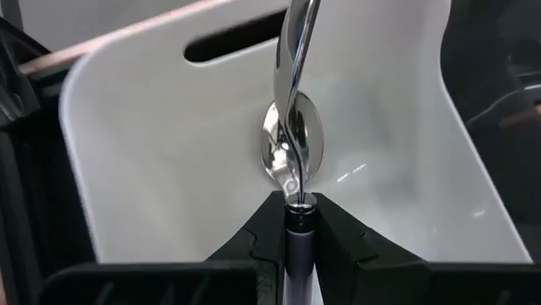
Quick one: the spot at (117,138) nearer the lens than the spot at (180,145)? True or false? True
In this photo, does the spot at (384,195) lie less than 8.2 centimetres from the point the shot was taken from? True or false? False
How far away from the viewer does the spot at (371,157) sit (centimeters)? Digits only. 16.0
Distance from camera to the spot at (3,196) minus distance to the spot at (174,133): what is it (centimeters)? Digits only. 2.1
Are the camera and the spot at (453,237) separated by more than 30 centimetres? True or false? False
